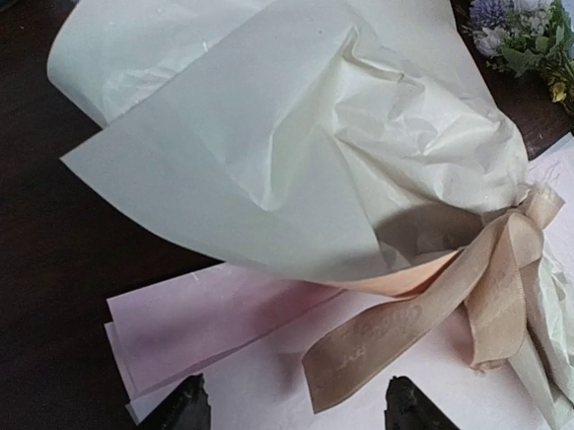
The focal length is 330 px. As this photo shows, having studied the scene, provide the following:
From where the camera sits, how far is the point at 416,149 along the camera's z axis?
0.549 ft

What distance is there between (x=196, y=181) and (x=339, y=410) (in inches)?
5.19

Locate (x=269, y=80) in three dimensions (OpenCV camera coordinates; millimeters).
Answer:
(-8, -61, 141)

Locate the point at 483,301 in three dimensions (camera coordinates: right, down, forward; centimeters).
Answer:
(8.6, 3.7, 12.4)

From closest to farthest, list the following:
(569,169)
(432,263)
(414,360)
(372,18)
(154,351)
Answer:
(432,263) → (154,351) → (414,360) → (372,18) → (569,169)

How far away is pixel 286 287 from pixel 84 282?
0.356 feet

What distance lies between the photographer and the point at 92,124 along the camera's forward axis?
18.4 cm

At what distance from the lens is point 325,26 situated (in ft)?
0.49

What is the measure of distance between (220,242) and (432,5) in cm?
26.7

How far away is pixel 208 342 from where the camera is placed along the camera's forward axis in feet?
0.50

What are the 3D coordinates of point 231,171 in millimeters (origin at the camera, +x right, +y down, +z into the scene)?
(-23, -18, 136)

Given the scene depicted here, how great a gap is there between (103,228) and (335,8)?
17.6 centimetres

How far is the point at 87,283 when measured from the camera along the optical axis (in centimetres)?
15.0

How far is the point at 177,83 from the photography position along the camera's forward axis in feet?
0.44

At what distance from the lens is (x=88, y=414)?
0.12 m

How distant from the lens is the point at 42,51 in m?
0.20

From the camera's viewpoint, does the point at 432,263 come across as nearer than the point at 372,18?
Yes

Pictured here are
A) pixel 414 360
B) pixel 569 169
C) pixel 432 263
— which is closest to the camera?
pixel 432 263

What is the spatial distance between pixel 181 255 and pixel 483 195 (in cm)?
16.3

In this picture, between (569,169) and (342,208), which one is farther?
(569,169)

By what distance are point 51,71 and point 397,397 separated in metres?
0.19

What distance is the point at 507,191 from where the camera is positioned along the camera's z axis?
0.507ft

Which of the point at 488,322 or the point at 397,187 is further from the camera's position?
the point at 397,187
